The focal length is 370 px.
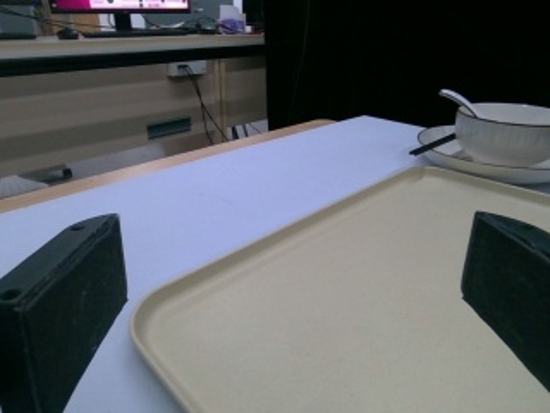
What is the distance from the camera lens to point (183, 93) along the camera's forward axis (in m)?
1.502

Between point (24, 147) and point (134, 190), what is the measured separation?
3.544 feet

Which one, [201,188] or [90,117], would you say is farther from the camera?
[90,117]

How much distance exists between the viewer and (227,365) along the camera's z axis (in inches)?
7.79

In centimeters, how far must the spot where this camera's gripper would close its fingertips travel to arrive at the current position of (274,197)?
28.1

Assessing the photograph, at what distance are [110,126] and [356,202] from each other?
1.259m

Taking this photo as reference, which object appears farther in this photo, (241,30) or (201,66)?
(241,30)

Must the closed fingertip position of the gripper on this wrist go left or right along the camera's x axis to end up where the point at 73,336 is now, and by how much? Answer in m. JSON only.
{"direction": "left", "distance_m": 0.042}

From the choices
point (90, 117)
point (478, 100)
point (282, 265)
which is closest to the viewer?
point (282, 265)

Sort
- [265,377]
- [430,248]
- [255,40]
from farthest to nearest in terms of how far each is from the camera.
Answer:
[255,40] > [430,248] > [265,377]

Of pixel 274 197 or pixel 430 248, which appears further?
pixel 274 197

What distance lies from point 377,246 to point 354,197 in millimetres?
79

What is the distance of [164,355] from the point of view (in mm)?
203

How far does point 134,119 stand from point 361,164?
46.42 inches

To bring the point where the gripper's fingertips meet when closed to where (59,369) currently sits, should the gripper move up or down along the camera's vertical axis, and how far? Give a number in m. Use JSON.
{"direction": "down", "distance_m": 0.022}

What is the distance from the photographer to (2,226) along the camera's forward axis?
0.331 m

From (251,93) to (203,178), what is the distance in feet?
4.325

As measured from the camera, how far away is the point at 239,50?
1.432m

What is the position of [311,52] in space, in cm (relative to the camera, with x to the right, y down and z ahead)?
(12.8, -54.1, 131.8)

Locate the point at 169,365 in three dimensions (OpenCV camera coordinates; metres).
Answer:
(-0.057, 0.085, 0.197)

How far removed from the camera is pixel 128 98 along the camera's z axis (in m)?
1.374

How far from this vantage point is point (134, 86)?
1371 millimetres

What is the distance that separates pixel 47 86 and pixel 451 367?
1.382 meters

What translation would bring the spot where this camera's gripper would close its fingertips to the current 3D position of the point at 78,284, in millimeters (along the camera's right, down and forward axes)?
(-42, 8, -41)

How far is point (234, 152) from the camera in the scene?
0.526 meters

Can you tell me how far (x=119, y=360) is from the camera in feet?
0.656

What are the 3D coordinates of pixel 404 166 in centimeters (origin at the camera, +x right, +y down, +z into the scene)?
(16.3, -5.1, 48.2)
